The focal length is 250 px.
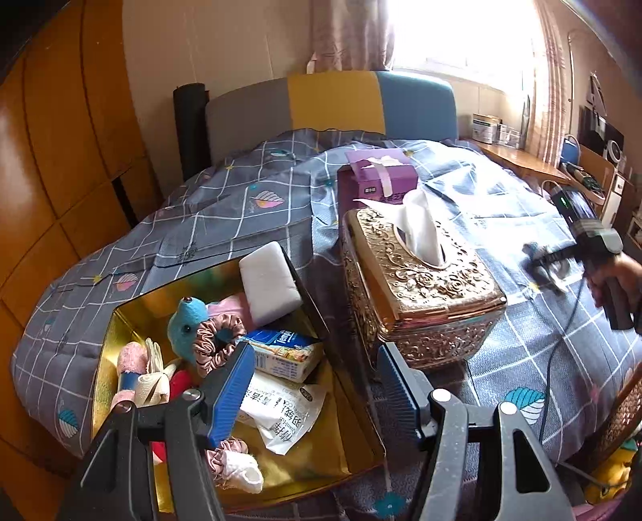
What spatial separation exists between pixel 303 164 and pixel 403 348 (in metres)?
0.550

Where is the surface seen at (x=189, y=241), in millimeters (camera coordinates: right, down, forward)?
(-260, -79, 461)

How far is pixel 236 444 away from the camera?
15.3 cm

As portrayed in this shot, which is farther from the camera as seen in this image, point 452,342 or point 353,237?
point 353,237

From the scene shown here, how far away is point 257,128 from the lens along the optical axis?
863 millimetres

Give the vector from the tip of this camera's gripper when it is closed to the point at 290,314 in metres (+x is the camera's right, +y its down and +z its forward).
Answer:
(-0.028, 0.005, 0.147)

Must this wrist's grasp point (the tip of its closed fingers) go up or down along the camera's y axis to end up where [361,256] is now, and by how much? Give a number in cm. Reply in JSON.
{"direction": "up", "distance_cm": 5.6}

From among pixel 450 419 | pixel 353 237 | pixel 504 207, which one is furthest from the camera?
pixel 504 207

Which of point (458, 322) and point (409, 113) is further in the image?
point (409, 113)

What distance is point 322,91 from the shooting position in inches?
31.14

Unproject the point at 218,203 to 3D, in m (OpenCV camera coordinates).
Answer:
(-0.219, -0.172, 0.508)

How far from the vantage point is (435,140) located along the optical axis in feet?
2.851

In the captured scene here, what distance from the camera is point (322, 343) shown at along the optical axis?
9.13 inches

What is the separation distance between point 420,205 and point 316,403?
0.188 meters

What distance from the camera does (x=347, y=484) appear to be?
0.152m

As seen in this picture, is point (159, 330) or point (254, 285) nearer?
point (254, 285)

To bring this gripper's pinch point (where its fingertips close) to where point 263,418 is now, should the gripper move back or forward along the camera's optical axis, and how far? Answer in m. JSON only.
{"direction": "forward", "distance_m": 0.035}

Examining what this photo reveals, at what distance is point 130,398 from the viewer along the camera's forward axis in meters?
0.180

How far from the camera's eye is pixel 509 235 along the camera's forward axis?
385 millimetres

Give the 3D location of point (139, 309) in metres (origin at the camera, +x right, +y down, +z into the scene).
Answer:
(-0.259, 0.044, 0.294)

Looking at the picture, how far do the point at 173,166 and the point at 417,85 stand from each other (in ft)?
4.415

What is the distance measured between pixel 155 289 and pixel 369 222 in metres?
0.291

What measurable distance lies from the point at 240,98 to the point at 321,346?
1.069 metres

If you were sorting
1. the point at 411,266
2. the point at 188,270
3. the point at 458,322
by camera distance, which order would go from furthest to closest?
the point at 188,270
the point at 411,266
the point at 458,322

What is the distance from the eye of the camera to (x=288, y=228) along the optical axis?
0.422 meters

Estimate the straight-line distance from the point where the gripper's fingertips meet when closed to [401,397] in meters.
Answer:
0.060

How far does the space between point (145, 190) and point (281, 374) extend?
4.478 ft
